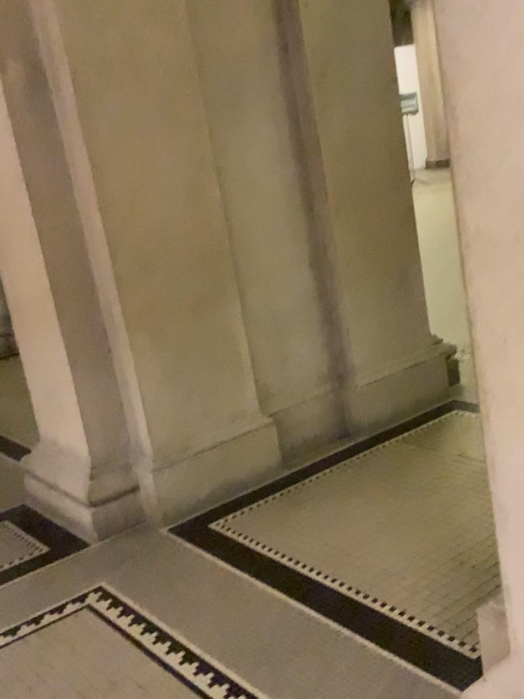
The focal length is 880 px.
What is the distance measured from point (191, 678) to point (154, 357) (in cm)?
134

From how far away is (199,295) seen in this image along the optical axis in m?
3.54

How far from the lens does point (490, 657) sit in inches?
81.3

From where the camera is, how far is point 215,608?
281 cm

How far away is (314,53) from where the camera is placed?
12.4 feet

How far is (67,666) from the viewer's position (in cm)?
263

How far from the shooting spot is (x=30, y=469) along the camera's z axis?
377 cm

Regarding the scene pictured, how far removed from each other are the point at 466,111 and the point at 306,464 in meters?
2.53

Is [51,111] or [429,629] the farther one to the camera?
[51,111]

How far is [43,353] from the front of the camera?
144 inches

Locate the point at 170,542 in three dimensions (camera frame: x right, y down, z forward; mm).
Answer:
(-345, 732, 3352)

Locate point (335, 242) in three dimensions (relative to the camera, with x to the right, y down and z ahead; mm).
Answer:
(332, -487, 3969)

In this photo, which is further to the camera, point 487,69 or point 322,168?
point 322,168

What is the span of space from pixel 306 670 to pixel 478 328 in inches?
47.3

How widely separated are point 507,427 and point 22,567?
2.27 meters

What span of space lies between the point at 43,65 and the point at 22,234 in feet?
2.15

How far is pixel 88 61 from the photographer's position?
3176mm

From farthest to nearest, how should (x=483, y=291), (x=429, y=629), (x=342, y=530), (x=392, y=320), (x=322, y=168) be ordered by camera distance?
(x=392, y=320) → (x=322, y=168) → (x=342, y=530) → (x=429, y=629) → (x=483, y=291)

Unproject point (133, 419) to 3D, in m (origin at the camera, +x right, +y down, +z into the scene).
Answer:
(-0.50, 0.27, 3.44)

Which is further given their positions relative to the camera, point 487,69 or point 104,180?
point 104,180

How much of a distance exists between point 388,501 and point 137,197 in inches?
59.0

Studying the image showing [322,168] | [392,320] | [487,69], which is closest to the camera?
[487,69]

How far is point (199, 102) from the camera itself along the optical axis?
11.4ft
